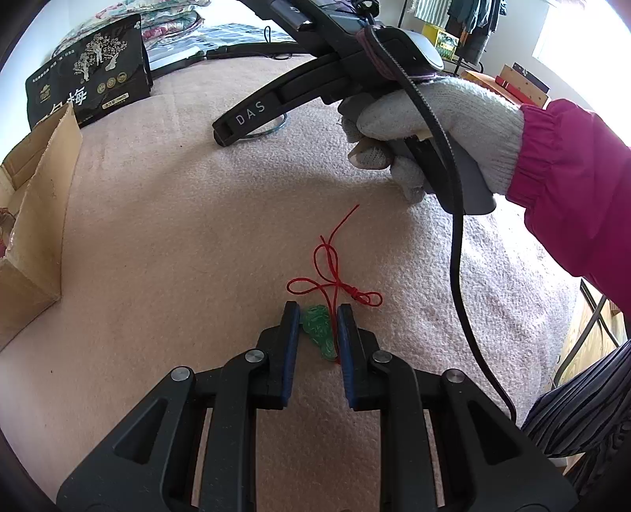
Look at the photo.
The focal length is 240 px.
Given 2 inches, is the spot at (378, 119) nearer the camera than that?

No

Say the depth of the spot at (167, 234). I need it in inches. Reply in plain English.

Around 5.2 inches.

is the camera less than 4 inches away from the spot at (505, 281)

No

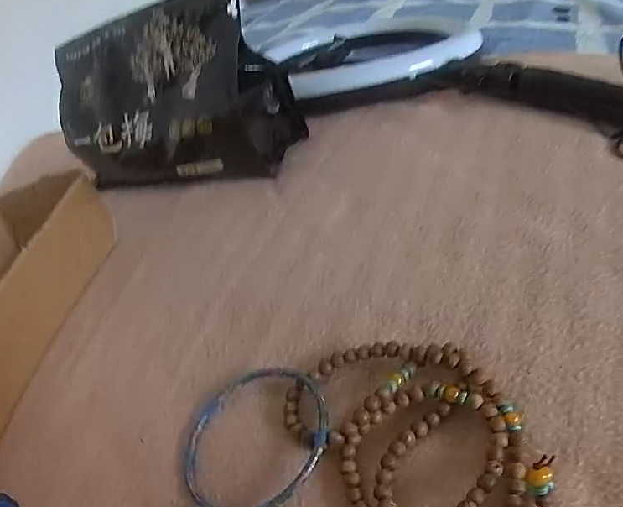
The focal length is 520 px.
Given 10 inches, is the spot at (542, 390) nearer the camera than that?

Yes

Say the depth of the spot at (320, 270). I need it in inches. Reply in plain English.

Around 10.9 inches.

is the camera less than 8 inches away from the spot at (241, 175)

No

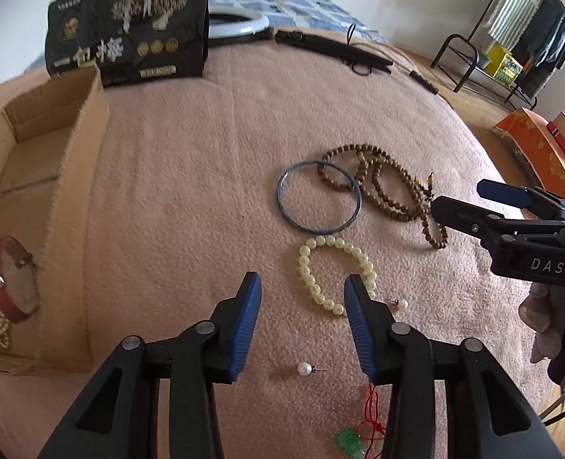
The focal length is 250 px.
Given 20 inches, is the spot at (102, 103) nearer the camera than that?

Yes

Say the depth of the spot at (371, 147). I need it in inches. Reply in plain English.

Around 9.3 inches.

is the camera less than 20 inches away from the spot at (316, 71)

Yes

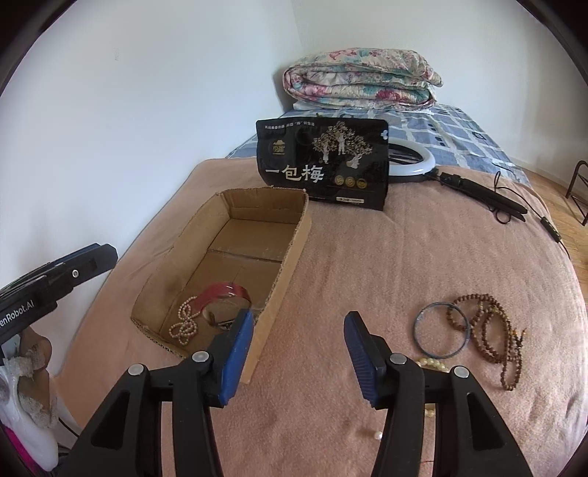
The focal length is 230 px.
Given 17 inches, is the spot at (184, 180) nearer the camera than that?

No

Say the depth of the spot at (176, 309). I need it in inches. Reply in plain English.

Around 11.2 inches.

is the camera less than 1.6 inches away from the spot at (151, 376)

No

